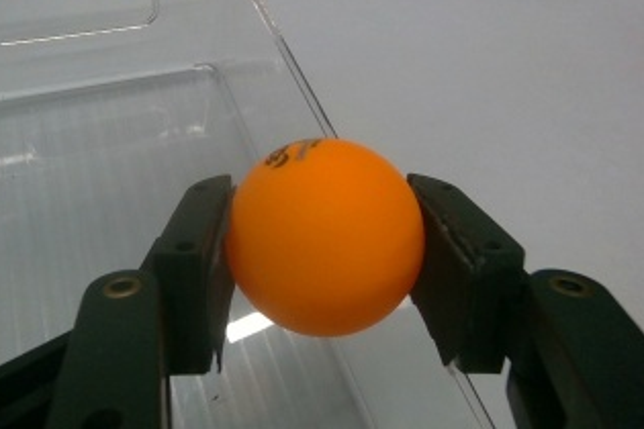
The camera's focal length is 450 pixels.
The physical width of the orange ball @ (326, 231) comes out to 3.4 cm.
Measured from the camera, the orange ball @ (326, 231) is 7.0 cm away.
